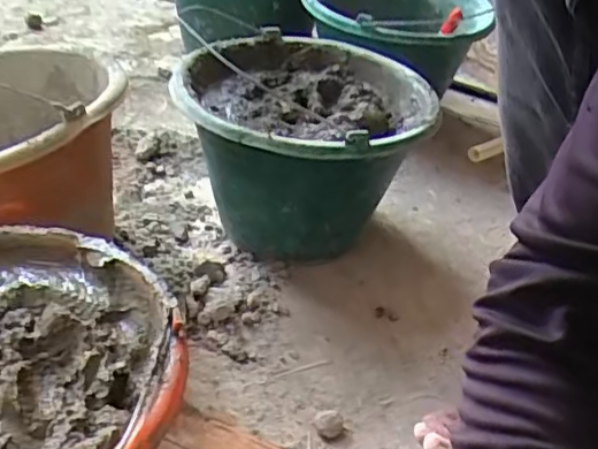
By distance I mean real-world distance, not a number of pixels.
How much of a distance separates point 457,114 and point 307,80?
15.64 inches

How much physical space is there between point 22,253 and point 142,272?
3.72 inches

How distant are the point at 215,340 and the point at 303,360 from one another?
0.084 m

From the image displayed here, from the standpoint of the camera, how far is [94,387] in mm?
410

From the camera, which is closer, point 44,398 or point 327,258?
point 44,398

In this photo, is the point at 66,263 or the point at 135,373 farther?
the point at 66,263

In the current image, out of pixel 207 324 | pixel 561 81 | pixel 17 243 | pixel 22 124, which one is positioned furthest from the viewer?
pixel 22 124

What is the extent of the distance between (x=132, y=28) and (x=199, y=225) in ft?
1.820

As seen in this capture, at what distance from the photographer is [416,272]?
729mm

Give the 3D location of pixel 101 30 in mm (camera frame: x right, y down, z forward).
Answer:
(-330, -324, 1108)

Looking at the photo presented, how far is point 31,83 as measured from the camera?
26.48 inches

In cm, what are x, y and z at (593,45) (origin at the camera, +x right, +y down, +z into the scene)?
(16.6, -10.1, 36.8)

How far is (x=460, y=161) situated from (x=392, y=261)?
0.930 feet

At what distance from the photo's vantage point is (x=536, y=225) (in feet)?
1.147

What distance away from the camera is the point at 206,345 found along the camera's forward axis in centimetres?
61.3

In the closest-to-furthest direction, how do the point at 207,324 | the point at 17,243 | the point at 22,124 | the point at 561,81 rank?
the point at 561,81
the point at 17,243
the point at 207,324
the point at 22,124

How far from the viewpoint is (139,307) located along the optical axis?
44.9 centimetres

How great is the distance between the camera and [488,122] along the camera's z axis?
42.40 inches

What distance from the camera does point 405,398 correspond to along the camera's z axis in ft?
1.913

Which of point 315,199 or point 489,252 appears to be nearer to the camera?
point 315,199

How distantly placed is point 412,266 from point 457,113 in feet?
1.368

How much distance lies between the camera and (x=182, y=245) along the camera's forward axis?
71.8 centimetres

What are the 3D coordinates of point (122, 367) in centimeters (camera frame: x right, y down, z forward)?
(-11.3, 9.2, 42.3)
